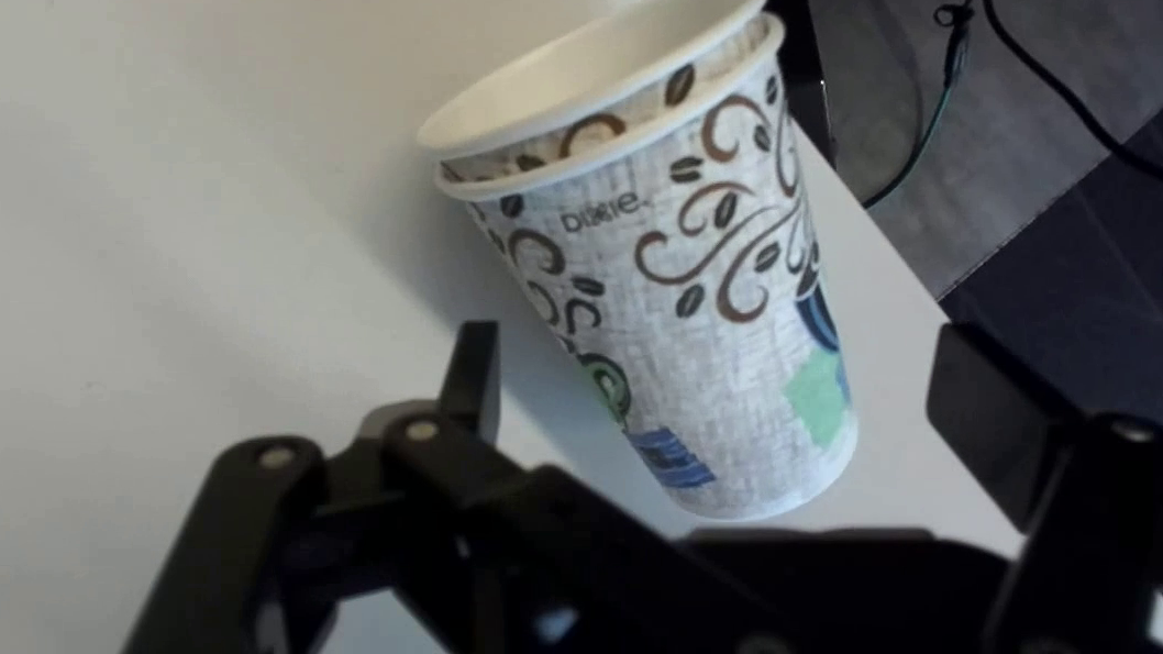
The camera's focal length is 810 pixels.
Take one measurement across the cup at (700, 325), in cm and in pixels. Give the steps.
True size ≈ 13.8 cm
Endpoints: (579, 31), (778, 513)
Size in pixels = √((778 − 579)² + (513 − 31)²) = 521 px
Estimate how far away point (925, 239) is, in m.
1.124
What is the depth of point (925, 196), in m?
1.107
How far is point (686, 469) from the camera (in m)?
0.208
